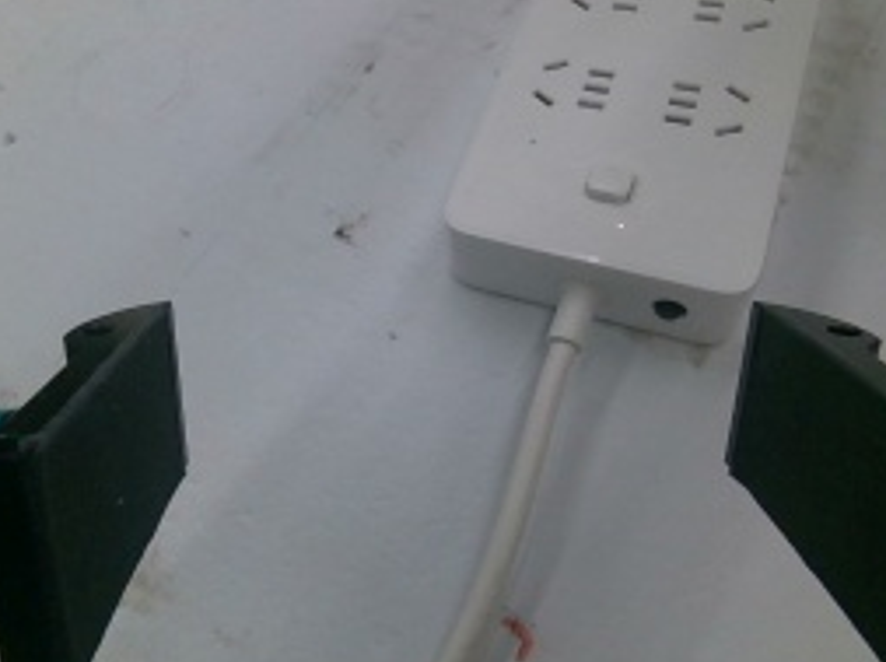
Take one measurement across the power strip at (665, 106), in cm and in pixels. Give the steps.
True size: about 8.3 cm
Edge pixels: (507, 68), (786, 136)
Size in the image = sqrt((786 - 507)^2 + (136 - 68)^2) = 287 px
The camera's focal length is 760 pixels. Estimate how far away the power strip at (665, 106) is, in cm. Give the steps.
Distance from the camera = focal length * true size / size in the image = 760 * 8.3 / 287 = 22.0 cm
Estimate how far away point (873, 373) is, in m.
0.084
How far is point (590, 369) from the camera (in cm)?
22.1
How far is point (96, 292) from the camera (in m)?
0.265
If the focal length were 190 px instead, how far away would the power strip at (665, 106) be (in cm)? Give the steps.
Distance from the camera = focal length * true size / size in the image = 190 * 8.3 / 287 = 5.5 cm
